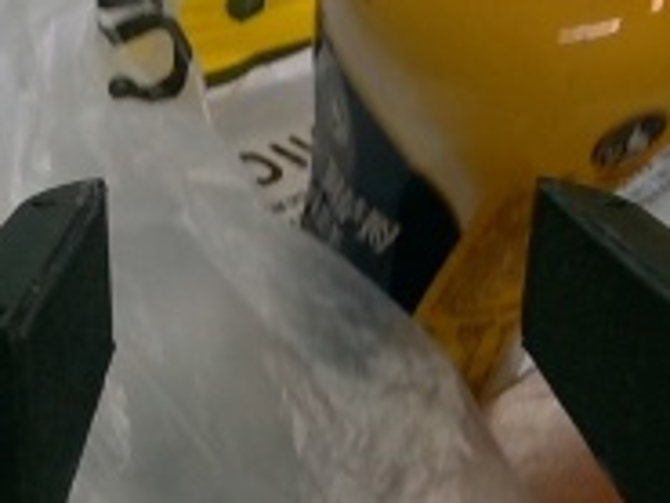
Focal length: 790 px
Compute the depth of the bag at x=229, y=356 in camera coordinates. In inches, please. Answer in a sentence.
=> It's roughly 7.2 inches from the lens.
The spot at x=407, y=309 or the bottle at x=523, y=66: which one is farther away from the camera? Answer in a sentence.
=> The spot at x=407, y=309 is deeper.
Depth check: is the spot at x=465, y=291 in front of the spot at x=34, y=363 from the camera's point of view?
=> No
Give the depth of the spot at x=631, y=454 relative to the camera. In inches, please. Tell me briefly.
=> 3.3 inches from the camera.
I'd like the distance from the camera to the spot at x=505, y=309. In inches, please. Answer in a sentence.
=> The depth is 5.3 inches.
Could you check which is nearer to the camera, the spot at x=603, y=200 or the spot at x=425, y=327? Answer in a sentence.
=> The spot at x=603, y=200 is closest.
